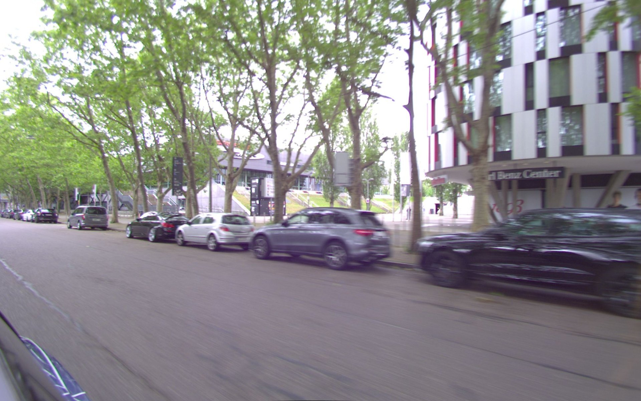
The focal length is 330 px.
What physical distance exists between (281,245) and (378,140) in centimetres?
1589

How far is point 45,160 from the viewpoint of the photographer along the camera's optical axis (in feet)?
134

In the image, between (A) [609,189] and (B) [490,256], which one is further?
(A) [609,189]

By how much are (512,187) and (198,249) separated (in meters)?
26.0

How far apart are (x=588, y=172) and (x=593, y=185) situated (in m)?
2.01

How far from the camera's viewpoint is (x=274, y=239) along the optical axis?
1015 cm

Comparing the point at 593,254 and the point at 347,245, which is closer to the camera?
the point at 593,254

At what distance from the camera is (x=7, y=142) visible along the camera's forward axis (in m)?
47.2

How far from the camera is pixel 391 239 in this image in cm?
937

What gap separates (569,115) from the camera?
67.8 ft

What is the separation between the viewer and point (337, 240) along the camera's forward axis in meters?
9.05

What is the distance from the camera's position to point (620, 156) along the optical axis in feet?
65.4

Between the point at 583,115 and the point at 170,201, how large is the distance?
65.9m

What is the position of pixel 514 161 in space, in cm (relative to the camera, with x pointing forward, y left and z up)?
(2210, -1321, 241)

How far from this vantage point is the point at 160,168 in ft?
134

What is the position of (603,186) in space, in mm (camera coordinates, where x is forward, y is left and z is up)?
(26489, -22909, 958)

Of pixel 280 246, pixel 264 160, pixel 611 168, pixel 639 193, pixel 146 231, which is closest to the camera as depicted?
pixel 280 246

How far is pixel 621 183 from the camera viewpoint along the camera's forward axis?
2448 centimetres

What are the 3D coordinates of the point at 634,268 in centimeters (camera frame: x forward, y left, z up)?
(497, -477, -100)

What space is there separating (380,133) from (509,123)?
28.0 feet

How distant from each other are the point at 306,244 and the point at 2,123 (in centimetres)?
5335

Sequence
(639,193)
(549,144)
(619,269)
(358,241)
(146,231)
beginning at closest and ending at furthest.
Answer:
(619,269), (358,241), (146,231), (549,144), (639,193)

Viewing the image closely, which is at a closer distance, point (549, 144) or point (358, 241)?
point (358, 241)
